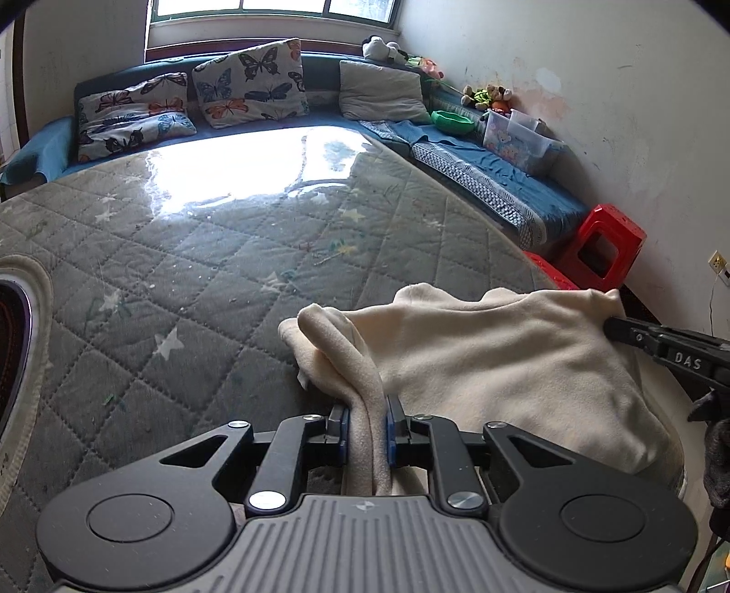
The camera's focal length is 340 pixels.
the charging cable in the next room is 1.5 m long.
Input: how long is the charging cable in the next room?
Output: it's 1.5 m long.
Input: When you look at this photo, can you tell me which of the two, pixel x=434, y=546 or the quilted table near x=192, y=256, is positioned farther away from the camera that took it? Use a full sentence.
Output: Between pixel x=434, y=546 and the quilted table near x=192, y=256, the more distant from the lens is the quilted table near x=192, y=256.
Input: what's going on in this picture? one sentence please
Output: a black gripper is holding a piece of cream fabric over a grey quilted surface with stars on it, with a blue couch, cushions and some toys in the background.
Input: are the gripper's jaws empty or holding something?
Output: they're holding something, with fabric pinched between them.
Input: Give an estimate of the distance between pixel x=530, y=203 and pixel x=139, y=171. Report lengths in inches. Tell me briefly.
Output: The Euclidean distance from pixel x=530, y=203 to pixel x=139, y=171 measures 56.2 in.
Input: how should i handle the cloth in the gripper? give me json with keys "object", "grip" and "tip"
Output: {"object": "cream cloth", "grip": "gentle but firm pinch", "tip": "move it slowly and keep it from snagging or bunching up"}
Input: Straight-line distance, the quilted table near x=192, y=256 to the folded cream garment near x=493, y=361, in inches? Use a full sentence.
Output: The direct distance between the quilted table near x=192, y=256 and the folded cream garment near x=493, y=361 works out to 9.5 in.
